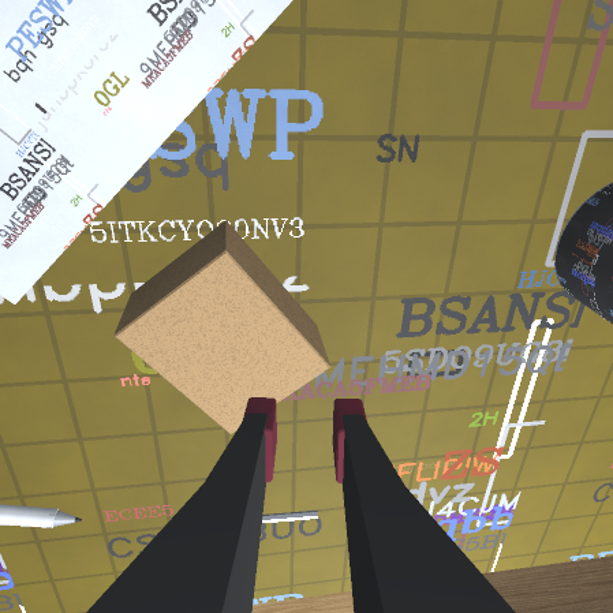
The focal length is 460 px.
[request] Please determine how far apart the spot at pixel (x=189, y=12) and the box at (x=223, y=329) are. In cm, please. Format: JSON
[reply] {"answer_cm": 12.8}
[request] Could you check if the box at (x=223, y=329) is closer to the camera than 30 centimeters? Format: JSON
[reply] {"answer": true}
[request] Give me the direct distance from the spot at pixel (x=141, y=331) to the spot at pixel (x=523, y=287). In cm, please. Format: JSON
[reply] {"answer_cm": 20.8}
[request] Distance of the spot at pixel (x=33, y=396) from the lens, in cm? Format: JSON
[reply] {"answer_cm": 25.0}
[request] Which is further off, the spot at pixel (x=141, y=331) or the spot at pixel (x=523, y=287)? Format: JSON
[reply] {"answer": "spot at pixel (x=523, y=287)"}
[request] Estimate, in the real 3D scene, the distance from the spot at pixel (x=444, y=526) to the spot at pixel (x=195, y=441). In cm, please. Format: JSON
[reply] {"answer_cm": 21.0}
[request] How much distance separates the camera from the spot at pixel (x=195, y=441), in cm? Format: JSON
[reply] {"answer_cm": 28.2}
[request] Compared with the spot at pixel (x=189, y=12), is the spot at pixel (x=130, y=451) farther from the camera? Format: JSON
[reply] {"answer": true}
